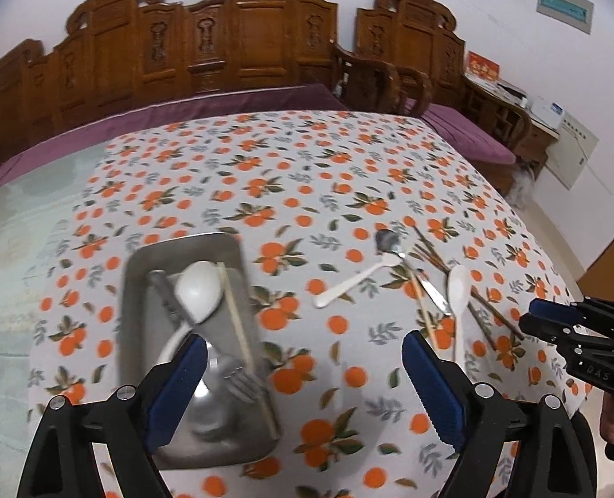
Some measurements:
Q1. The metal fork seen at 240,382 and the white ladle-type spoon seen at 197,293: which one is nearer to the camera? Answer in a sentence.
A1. It looks like the metal fork is nearer.

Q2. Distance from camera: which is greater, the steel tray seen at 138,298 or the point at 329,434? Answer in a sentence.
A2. The steel tray seen at 138,298 is further away.

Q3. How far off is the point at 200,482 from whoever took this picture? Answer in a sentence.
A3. The depth is 15.1 cm.

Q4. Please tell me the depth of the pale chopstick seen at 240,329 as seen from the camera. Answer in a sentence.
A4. The depth is 24.9 cm.

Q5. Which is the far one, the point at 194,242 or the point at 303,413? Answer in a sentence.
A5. The point at 194,242 is the more distant one.

